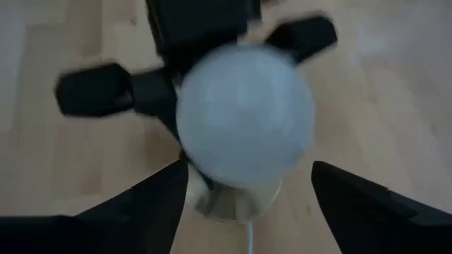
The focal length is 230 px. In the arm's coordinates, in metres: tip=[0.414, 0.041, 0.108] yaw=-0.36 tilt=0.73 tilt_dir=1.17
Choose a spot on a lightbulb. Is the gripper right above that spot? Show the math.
Lightbulb: at (244, 116)
Going straight down, the gripper lands at: (236, 192)
Gap right in the picture ≈ -0.005 m, after correcting for the viewing angle (in raw pixels, the point is right of the landing spot)
Gap up in the picture ≈ 0.014 m
Picture right, in the arm's axes = (cos(yaw), sin(yaw)) = (cos(-0.36), sin(-0.36)) = (0.936, -0.352)
Picture up, in the arm's axes = (-sin(yaw), cos(yaw)) = (0.352, 0.936)
Move = gap right · picture right + gap up · picture up = -0.005 · (0.936, -0.352) + 0.014 · (0.352, 0.936) = (0.000, 0.015) m
Target = tip + move = (0.414, 0.041) + (0.000, 0.015) = (0.414, 0.056) m
Distance to move = √(0.000² + 0.015²) = 0.015 m
Lined up (within 0.02 m)? 0.015 < 0.02, so yes
